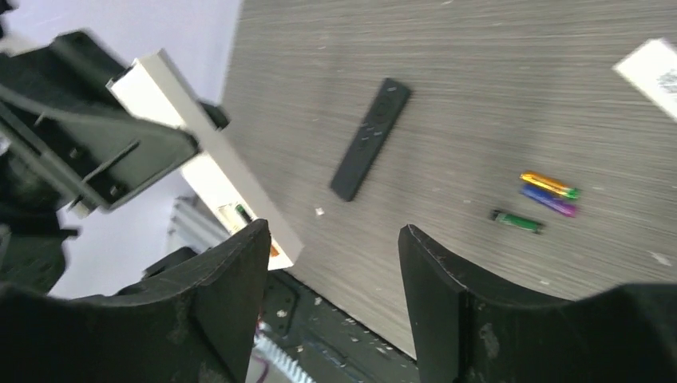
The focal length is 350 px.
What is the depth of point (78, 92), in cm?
21.3
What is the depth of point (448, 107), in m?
0.354
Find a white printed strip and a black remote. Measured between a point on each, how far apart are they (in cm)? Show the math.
White printed strip: at (647, 67), depth: about 25.2 cm
Black remote: at (393, 95), depth: about 38.4 cm
Offset in the image plane: about 16.8 cm
Depth offset = 38.4 - 25.2 = 13.2 cm
Straight-line distance = sqrt(offset in the image plane^2 + depth offset^2) = sqrt(16.8^2 + 13.2^2) = 21.4 cm
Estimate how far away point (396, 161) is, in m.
0.390
